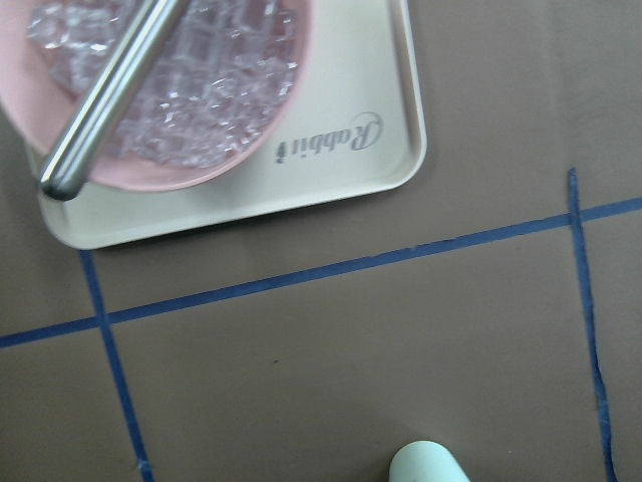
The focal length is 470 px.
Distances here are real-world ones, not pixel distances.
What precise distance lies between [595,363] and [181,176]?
367 mm

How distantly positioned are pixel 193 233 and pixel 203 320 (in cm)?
7.5

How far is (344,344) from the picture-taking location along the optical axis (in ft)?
1.307

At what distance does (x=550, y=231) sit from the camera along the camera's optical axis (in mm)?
383

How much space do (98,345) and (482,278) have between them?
1.087 feet

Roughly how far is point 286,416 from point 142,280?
0.170 metres

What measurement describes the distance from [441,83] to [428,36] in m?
0.037

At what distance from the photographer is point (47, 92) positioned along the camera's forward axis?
0.286 m

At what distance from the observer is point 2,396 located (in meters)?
0.410

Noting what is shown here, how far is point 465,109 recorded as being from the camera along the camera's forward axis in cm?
37.1

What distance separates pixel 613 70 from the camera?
365mm

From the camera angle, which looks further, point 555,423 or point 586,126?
point 555,423

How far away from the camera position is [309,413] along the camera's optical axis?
0.407 meters

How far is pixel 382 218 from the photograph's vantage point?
1.258ft

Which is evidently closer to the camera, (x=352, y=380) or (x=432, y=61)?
(x=432, y=61)

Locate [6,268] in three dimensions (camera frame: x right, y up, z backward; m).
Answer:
(-0.267, -0.021, -0.395)

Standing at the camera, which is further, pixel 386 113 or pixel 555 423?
pixel 555 423

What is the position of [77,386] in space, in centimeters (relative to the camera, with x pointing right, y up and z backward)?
(-21.3, -12.5, -40.8)

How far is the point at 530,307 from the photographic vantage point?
1.283 ft

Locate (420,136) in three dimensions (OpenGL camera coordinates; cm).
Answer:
(7.9, 8.5, -36.9)

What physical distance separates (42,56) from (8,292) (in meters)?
0.216
